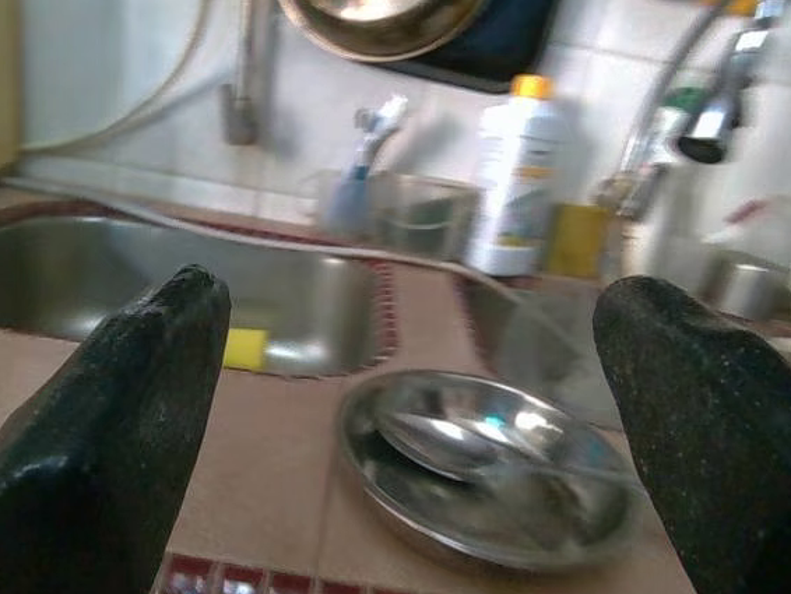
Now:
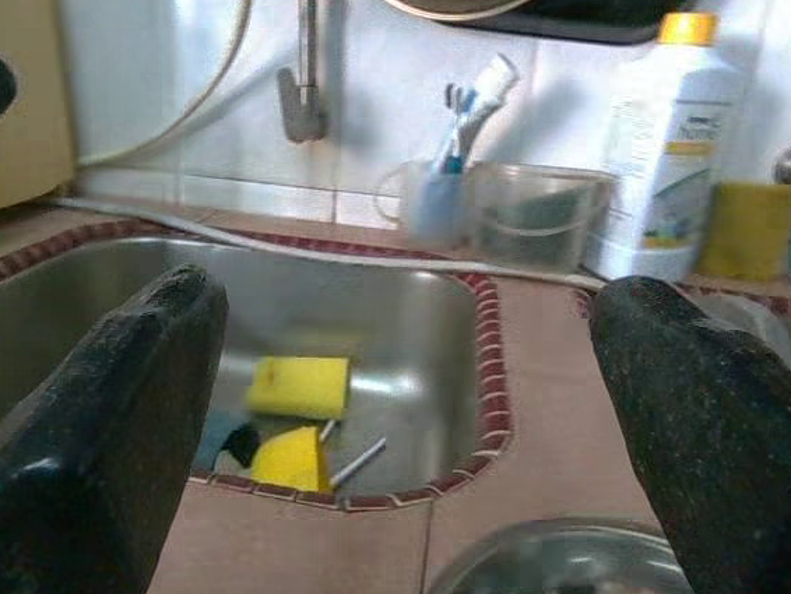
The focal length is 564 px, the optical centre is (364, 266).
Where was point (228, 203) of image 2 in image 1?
[162, 194]
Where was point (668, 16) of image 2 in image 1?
[518, 76]
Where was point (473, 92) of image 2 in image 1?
[377, 117]
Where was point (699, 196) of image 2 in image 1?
[539, 209]
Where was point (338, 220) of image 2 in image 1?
[261, 214]
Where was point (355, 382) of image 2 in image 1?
[271, 349]
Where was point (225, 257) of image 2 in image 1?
[163, 238]
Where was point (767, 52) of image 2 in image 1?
[585, 110]
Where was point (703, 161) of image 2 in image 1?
[540, 183]
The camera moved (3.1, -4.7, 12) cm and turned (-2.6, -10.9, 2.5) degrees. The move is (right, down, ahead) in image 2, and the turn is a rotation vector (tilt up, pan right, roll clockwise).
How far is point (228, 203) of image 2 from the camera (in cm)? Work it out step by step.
In image 1: (162, 194)
Lens distortion: small
With the camera's turn undone = (162, 194) rotated by (2.6, 10.9, -2.5) degrees = (272, 178)
Shift in x = 272 − 228 = 44 px
Pixels from centre = 272 − 364 = -92 px
Depth = (focal length × move right − pixels from centre × move ahead) / shift = (564 × 3.1 − (-92) × 12) / 44 = (1748.4 − (-1104)) / 44 = 2852.4 / 44 = 64.8 cm
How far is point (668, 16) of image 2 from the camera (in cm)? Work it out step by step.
In image 1: (518, 76)
Lens distortion: small
With the camera's turn undone = (518, 76) rotated by (2.6, 10.9, -2.5) degrees = (635, 22)
Shift in x = 635 − 668 = -33 px
Pixels from centre = 635 − 364 = 271 px
Depth = (focal length × move right − pixels from centre × move ahead) / shift = (564 × 3.1 − 271 × 12) / (-33) = (1748.4 − 3252) / (-33) = -1503.6 / (-33) = 45.6 cm
